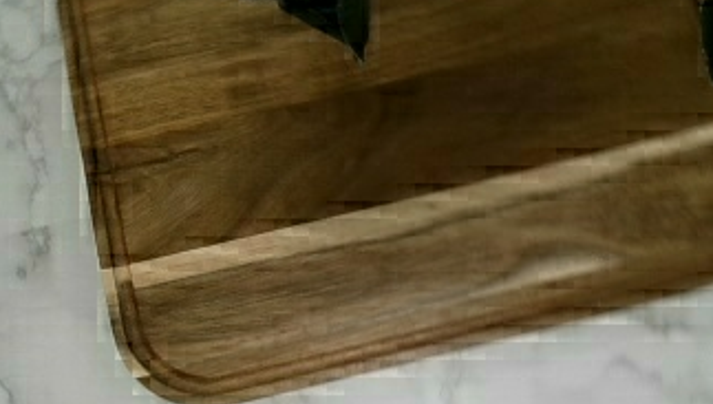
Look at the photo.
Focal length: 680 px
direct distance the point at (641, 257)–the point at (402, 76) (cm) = 17.5
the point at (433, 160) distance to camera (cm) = 39.8
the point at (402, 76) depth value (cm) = 40.9
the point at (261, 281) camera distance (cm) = 39.0
